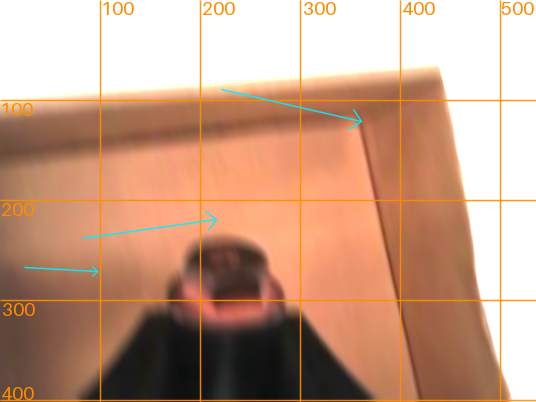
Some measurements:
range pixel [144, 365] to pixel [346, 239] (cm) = 17.7
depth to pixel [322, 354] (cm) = 9.8
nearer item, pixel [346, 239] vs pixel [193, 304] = pixel [193, 304]
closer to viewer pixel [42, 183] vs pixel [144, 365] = pixel [144, 365]
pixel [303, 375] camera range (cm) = 9.1
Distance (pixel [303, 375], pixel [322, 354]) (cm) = 0.8
